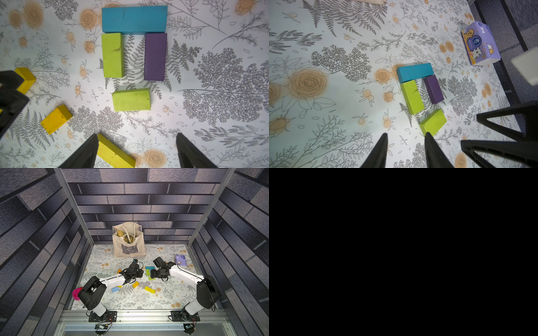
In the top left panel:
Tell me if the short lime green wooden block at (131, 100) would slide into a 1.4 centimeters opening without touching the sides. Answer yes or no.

No.

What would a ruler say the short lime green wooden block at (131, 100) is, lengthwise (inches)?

2.3 inches.

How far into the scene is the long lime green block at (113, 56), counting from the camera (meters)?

0.139 meters.

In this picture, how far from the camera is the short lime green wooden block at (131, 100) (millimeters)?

147 millimeters.

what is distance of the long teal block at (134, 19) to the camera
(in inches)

5.0 inches.

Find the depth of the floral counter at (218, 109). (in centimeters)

14.3 centimeters.

